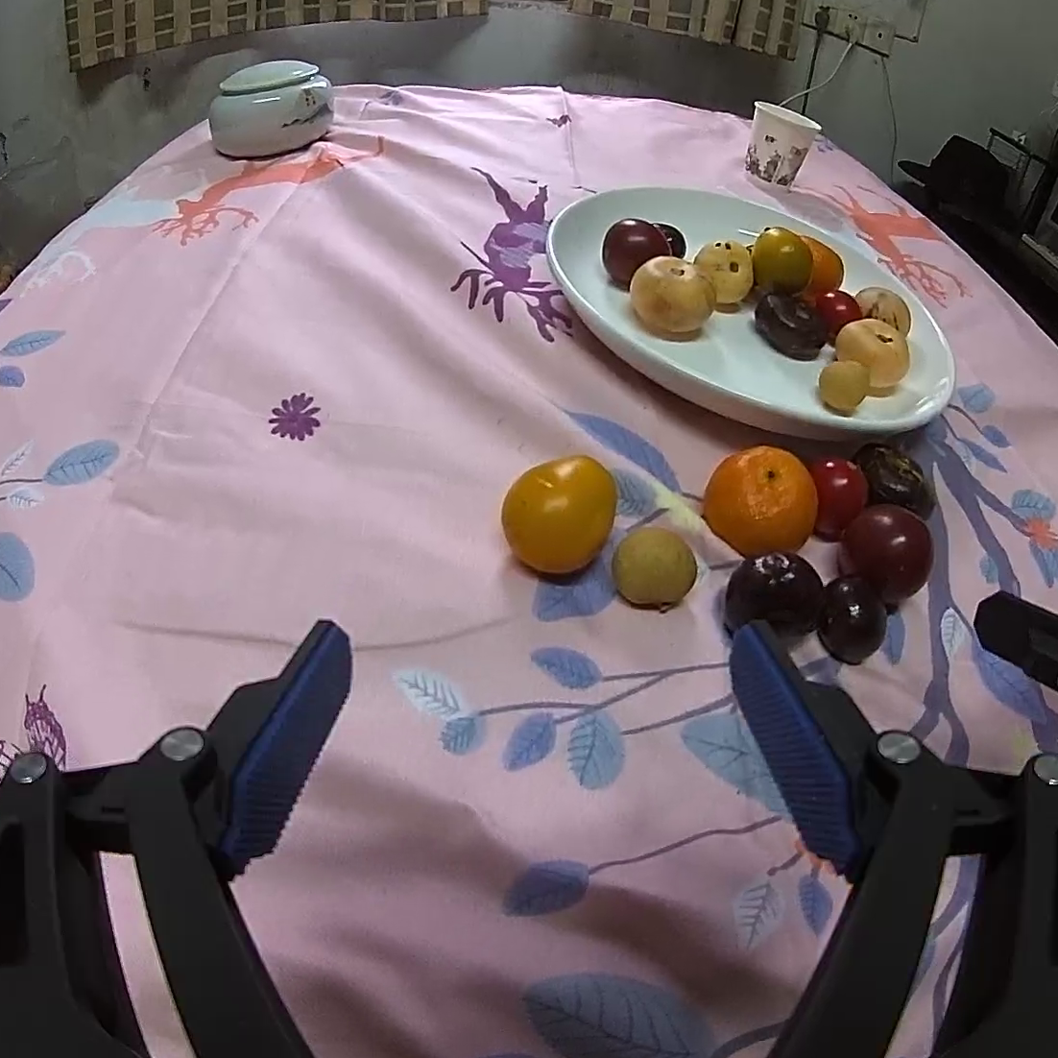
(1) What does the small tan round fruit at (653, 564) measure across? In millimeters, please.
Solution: Around 30 millimeters.
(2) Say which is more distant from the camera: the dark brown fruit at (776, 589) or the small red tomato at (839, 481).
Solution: The small red tomato.
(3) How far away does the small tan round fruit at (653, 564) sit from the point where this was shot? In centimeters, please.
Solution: Around 19.2 centimeters.
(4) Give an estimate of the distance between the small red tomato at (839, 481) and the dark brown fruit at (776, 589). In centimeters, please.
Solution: Around 7.0 centimeters.
